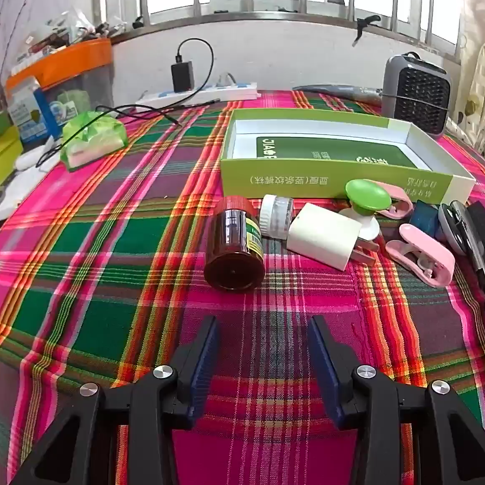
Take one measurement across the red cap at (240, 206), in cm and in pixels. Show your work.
True span ≈ 2.3 cm
Edges: (216, 203), (254, 208)
Span in the image = sqrt((254 - 216)^2 + (208 - 203)^2) = 38 px
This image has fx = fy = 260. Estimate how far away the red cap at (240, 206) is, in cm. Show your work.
Distance from the camera = focal length * true span / span in the image = 260 * 2.3 / 38 = 15.7 cm
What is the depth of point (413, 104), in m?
0.285
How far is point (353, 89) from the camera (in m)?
0.448
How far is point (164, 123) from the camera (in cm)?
35.5
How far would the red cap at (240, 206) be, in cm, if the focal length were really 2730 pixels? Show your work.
Distance from the camera = focal length * true span / span in the image = 2730 * 2.3 / 38 = 165.2 cm
